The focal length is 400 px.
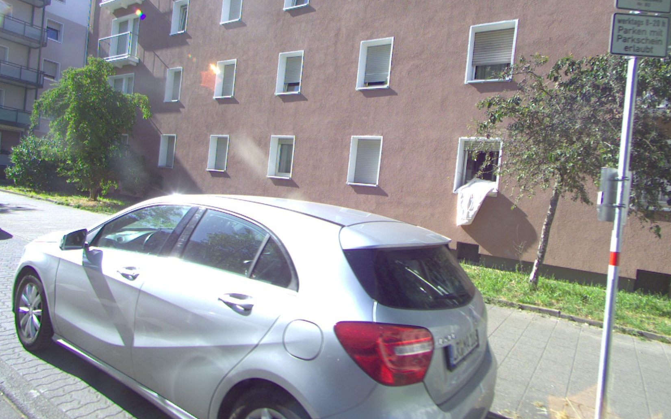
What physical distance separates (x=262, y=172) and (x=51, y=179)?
41.7 ft

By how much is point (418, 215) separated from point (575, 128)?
5680mm

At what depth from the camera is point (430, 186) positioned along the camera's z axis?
1067cm

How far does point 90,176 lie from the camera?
15.7m

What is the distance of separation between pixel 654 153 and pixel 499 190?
3852 mm

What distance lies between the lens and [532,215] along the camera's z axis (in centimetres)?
924

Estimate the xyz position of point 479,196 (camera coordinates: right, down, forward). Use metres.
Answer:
(3.54, -0.30, 9.79)

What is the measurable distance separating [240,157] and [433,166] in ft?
24.3

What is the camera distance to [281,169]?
14501 mm

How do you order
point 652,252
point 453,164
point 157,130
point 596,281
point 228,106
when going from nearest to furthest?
1. point 652,252
2. point 596,281
3. point 453,164
4. point 228,106
5. point 157,130

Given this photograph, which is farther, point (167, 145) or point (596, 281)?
point (167, 145)

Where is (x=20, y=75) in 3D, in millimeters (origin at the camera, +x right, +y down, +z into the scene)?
(-20884, -8556, 26992)

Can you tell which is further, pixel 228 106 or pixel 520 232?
pixel 228 106

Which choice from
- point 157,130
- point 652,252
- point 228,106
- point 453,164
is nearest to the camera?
point 652,252

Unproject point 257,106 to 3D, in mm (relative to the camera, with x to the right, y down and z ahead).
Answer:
(-2791, -3539, 14403)

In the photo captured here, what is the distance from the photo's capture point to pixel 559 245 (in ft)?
29.2

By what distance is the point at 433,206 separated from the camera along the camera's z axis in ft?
34.8

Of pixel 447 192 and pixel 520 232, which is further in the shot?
pixel 447 192

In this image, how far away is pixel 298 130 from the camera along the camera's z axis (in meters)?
13.3

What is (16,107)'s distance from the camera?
28.5 m

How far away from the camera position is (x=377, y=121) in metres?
11.6

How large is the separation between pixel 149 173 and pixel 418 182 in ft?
39.6

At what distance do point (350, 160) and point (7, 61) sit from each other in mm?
28910
